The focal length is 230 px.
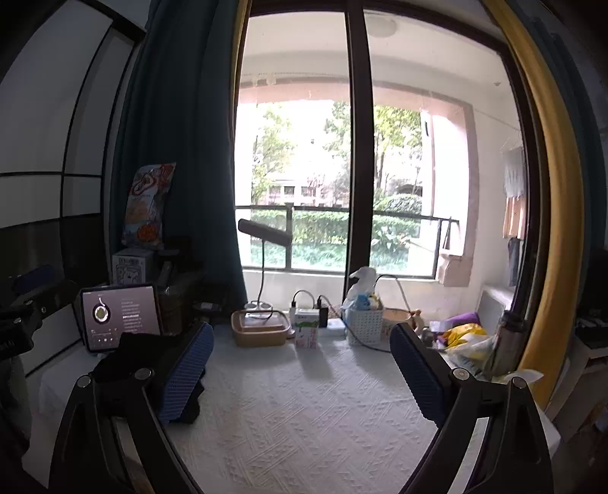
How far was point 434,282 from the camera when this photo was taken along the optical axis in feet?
7.08

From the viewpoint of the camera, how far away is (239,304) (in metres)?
0.72

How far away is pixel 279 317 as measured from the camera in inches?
26.57

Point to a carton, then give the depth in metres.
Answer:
(306, 333), 0.628 metres

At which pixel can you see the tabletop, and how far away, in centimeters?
(304, 418), 38.3 centimeters

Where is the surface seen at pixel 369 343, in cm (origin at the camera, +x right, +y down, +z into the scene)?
(20.5, 24.6, 64.1)

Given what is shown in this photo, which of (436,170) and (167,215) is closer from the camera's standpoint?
(167,215)

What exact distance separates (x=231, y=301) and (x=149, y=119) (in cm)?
76.3

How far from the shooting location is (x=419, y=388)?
7.9 centimetres

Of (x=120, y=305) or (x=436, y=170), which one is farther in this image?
(x=436, y=170)

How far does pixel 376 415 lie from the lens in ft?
1.26

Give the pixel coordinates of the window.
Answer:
[341,151]

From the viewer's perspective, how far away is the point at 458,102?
153.6 centimetres

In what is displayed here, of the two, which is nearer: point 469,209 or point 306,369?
point 306,369

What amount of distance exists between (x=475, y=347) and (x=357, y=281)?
41.9cm

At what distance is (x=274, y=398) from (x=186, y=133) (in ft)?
2.62

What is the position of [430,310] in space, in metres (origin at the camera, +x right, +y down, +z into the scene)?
(1.409, 0.543, 2.224)

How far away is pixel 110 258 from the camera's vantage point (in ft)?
1.92

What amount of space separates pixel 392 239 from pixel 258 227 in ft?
6.28

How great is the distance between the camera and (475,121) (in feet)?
5.04
